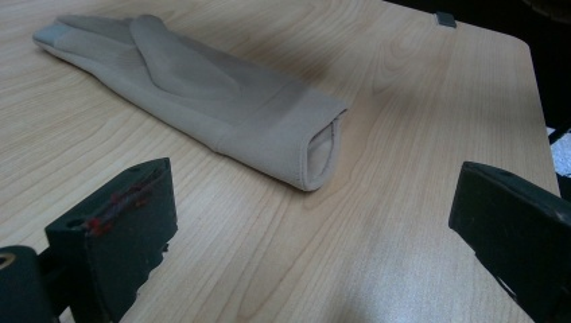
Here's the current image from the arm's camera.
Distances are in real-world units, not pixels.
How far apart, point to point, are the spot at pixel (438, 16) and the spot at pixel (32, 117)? About 16.8 in
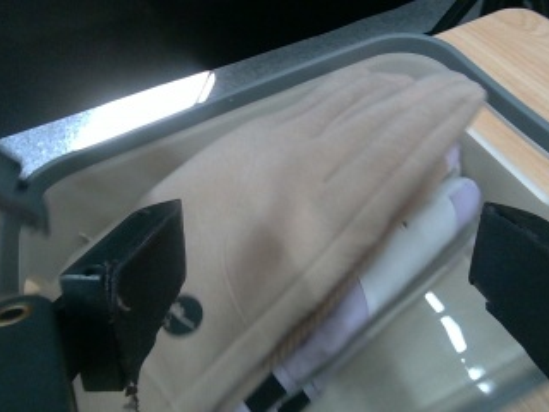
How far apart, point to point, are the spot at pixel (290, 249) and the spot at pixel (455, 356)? About 5.0 in
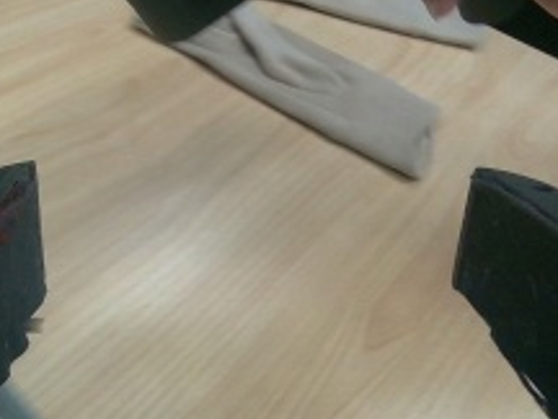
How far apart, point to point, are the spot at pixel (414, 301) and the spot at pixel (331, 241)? About 2.1 in
